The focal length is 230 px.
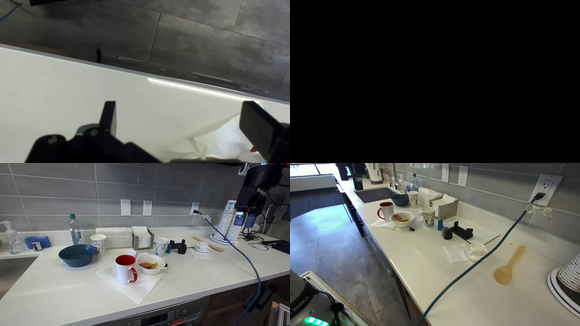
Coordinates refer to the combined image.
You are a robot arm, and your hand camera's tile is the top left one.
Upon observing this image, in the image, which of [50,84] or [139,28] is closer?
[50,84]

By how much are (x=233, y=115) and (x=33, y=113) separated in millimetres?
419

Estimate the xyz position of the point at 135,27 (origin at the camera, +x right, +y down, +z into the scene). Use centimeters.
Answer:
(-5.0, -29.9, 128.7)

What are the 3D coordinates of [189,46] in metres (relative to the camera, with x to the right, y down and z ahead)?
(0.257, -0.203, 1.366)

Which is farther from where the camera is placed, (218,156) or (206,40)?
(206,40)

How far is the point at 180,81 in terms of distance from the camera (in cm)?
48.5

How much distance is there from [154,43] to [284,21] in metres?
0.798

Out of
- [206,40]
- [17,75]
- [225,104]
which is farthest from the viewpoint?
[206,40]

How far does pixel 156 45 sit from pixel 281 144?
1.250m

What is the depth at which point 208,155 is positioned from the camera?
52.6cm

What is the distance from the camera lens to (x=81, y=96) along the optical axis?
17.78 inches

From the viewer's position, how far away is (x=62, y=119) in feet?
1.497

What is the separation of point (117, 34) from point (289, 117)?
3.081 ft

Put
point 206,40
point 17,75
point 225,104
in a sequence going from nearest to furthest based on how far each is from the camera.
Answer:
point 17,75, point 225,104, point 206,40

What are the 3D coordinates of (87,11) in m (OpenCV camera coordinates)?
(-0.306, -0.373, 1.224)

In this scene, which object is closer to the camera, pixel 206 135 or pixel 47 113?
pixel 47 113

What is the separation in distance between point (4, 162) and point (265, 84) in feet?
4.898

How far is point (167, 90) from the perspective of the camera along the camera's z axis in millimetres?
481

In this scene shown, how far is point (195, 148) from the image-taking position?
0.527 m

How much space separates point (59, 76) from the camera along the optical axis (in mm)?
435

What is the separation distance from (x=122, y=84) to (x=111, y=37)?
2.833 feet

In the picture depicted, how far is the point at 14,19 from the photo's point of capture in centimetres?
117.2

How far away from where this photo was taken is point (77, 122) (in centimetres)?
46.3
